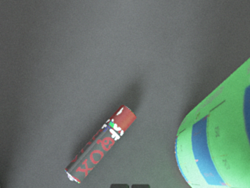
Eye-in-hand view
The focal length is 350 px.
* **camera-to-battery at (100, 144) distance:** 0.18 meters
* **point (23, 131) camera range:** 0.19 meters
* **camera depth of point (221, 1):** 0.21 meters
